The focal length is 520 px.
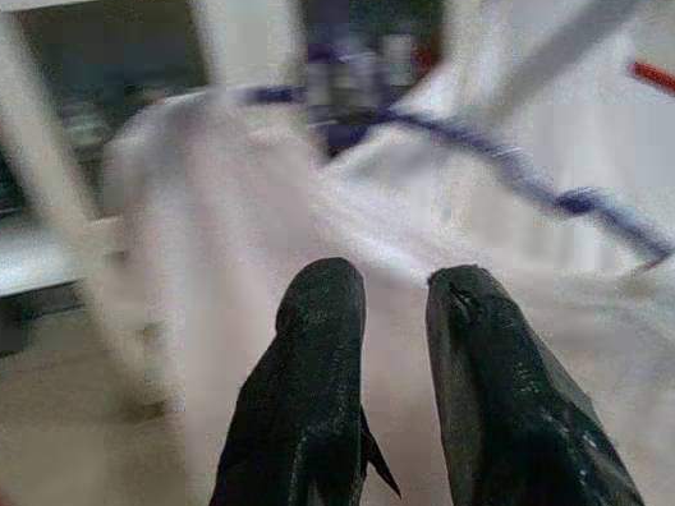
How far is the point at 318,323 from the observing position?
0.07 meters

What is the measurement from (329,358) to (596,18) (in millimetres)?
277

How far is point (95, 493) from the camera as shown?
936mm

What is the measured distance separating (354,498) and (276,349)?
0.072 ft

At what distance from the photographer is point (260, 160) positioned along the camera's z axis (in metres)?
0.27

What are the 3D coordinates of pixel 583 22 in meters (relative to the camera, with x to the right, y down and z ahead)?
(0.130, -0.122, 0.269)

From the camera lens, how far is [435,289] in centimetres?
8.9

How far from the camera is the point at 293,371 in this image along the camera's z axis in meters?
0.07

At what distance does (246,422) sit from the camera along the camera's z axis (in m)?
0.06

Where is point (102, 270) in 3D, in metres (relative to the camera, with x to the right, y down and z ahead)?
(-0.395, 0.029, 0.888)

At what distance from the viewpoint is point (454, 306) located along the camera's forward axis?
0.08 metres

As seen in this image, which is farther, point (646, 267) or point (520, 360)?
point (646, 267)

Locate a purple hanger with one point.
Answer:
[501,164]

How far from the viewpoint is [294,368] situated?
0.07 metres

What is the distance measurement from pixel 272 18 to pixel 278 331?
71.1 centimetres
